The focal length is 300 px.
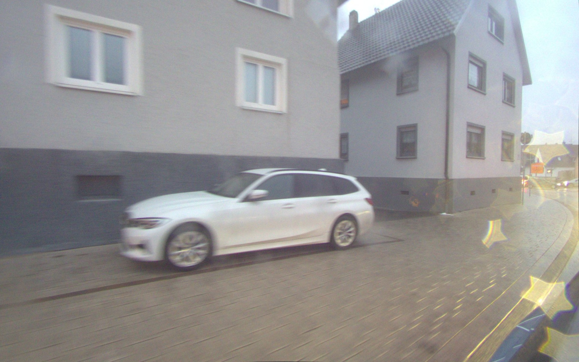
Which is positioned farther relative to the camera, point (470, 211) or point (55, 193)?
point (470, 211)

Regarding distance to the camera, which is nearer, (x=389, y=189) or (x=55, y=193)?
(x=55, y=193)

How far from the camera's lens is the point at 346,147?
16448 mm

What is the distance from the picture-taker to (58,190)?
5.08 meters

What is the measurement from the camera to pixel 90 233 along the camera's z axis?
208 inches

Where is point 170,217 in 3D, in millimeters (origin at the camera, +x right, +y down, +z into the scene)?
(-1548, 510, 4025)

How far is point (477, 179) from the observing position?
41.0 feet

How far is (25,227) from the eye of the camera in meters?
4.86

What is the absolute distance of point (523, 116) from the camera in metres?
16.3

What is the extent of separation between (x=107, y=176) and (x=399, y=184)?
11.5 meters

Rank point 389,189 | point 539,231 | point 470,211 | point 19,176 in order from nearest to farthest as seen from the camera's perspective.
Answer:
1. point 19,176
2. point 539,231
3. point 470,211
4. point 389,189

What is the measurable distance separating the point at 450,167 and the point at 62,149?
12134mm

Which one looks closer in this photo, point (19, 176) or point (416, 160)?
point (19, 176)

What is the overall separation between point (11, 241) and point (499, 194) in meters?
17.2

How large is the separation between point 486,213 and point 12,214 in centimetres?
1355

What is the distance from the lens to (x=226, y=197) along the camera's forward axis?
15.0 ft

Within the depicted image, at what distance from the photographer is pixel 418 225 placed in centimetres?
857

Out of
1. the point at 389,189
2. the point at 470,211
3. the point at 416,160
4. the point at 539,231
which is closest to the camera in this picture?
the point at 539,231

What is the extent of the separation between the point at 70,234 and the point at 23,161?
1344 mm

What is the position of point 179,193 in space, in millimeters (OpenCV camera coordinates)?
(-1765, 260, 5002)

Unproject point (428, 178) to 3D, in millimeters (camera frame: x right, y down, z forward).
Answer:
(5874, 36, 12258)

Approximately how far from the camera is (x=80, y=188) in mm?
5315

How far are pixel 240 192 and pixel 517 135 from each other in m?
17.2
